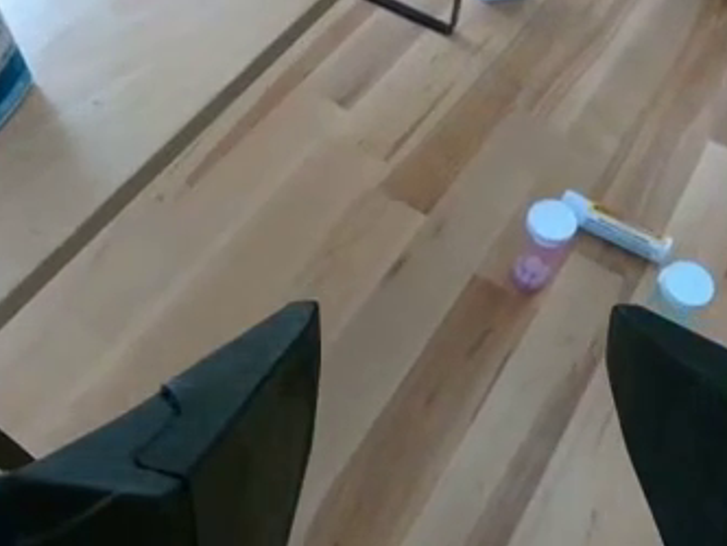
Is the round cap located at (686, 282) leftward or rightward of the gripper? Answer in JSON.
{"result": "right"}

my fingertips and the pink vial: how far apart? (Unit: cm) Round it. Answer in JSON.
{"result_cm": 28}

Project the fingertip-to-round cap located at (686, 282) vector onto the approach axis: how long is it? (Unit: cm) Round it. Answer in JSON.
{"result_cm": 23}

